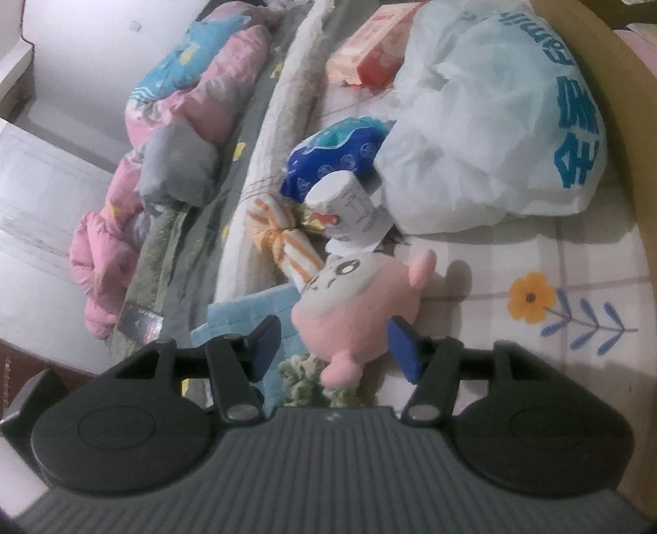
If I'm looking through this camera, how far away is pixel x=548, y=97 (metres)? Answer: 0.114
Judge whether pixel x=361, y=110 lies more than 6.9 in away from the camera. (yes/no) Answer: Yes.
